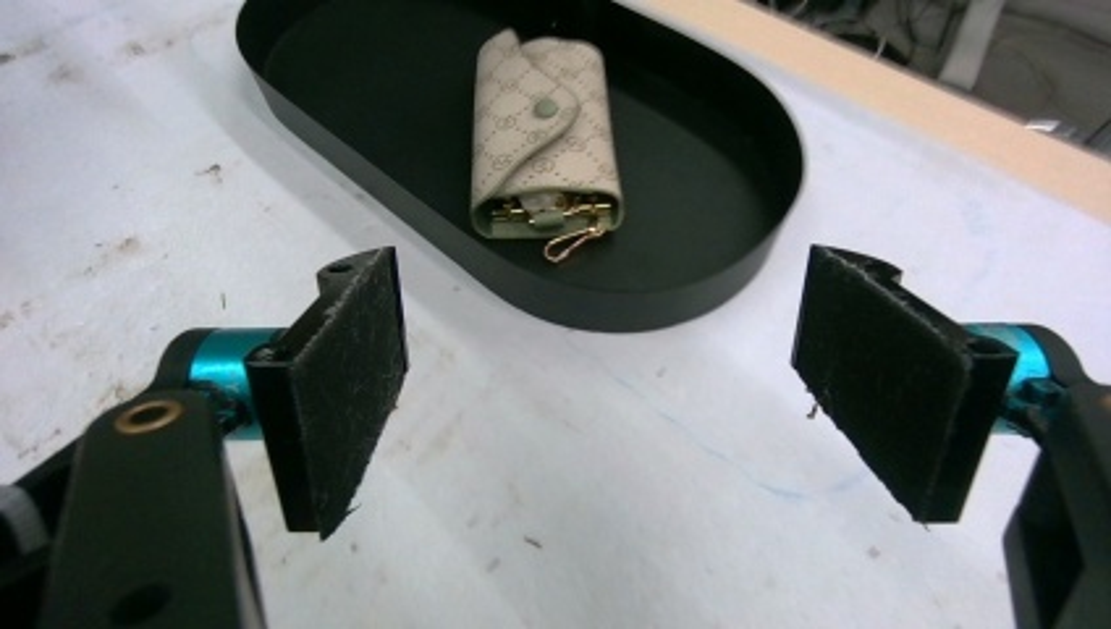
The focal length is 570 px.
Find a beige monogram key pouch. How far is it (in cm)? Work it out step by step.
Pixel: (546, 190)
Edge pixels: (475, 146), (611, 146)
Span in pixels = 611 - 475 = 136 px
Real span ~ 5.7 cm
Distance from the camera = focal length * real span / span in pixels = 570 * 5.7 / 136 = 23.9 cm
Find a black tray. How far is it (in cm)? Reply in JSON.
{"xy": [360, 64], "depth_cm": 30.9}
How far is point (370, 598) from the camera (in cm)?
17.2
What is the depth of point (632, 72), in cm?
29.7
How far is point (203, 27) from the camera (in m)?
0.332
